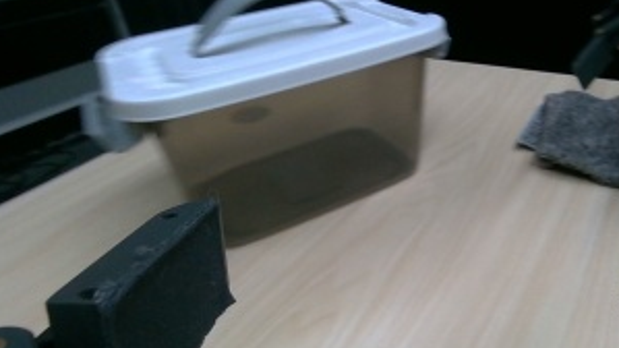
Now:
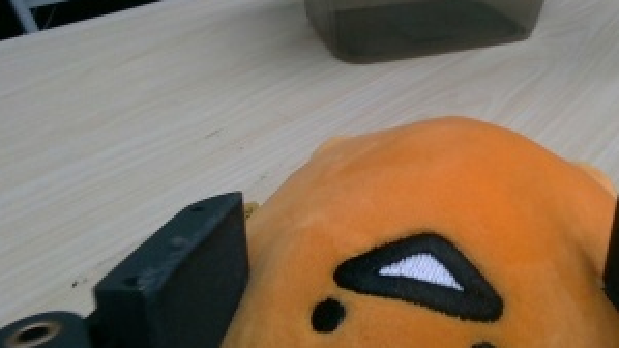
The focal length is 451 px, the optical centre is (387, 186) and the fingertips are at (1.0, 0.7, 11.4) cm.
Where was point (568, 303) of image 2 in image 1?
out of view
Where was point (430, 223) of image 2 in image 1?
out of view
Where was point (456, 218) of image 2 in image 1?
out of view
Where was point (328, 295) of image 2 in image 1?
out of view
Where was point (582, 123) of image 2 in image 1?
[466, 289]
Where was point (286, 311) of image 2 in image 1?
out of view
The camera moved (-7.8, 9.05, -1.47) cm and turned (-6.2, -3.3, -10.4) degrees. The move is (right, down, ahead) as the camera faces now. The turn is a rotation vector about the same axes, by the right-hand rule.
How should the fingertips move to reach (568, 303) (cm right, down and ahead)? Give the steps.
Same point in image 1: out of view, so can't triangulate
Depth ≈ 8.7 cm
Right of the camera = (x − centre x) × depth ÷ focal length = (568 − 387) × 8.7 ÷ 451 = 3.5 cm
Down from the camera = (y − centre y) × depth ÷ focal length = (303 − 186) × 8.7 ÷ 451 = 2.3 cm
From the fingertips = (right, down, depth) − fingertips = (3.5, 2.3, 8.7) − (1.0, 0.7, 11.4) = (2.5, 1.6, -2.7) cm
Would the fingertips close on that exact spot? maybe
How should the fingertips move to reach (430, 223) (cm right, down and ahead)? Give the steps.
Same point in image 1: out of view, so can't triangulate
Depth ≈ 8.9 cm
Right of the camera = (x − centre x) × depth ÷ focal length = (430 − 387) × 8.9 ÷ 451 = 0.8 cm
Down from the camera = (y − centre y) × depth ÷ focal length = (223 − 186) × 8.9 ÷ 451 = 0.7 cm
From the fingertips = (right, down, depth) − fingertips = (0.8, 0.7, 8.9) − (1.0, 0.7, 11.4) = (-0.2, 0.0, -2.5) cm
Would the fingertips close on that exact spot? yes
